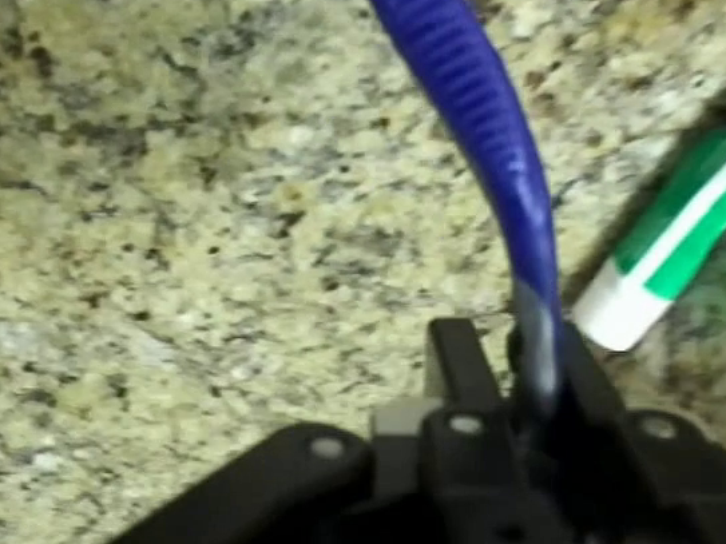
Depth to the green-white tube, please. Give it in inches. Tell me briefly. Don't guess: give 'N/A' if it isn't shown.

The green-white tube sits about 11.6 in away.

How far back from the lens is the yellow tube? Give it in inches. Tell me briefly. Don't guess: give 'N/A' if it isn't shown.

N/A

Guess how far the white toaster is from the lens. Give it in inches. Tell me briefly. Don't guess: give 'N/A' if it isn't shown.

N/A

